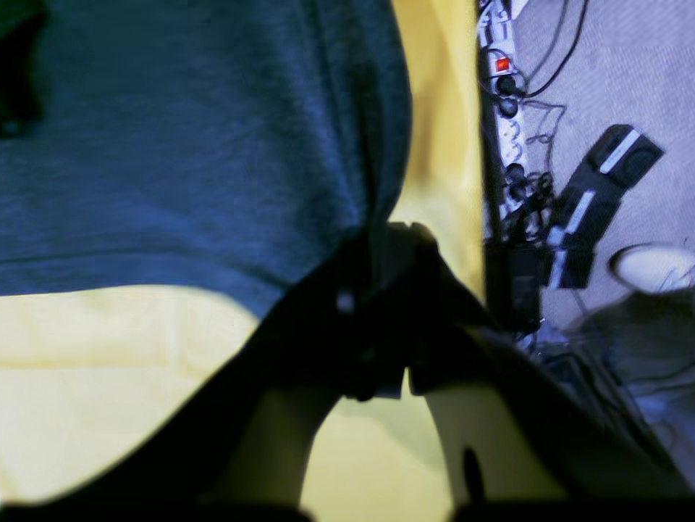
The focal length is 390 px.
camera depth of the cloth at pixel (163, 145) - 19 centimetres
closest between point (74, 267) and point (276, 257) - point (276, 257)
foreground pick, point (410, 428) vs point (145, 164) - point (145, 164)
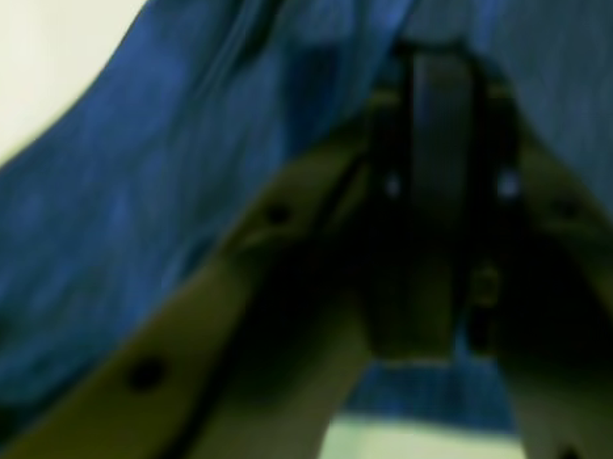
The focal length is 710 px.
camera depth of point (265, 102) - 14 centimetres
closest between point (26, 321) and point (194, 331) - point (194, 331)
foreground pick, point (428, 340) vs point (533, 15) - point (428, 340)
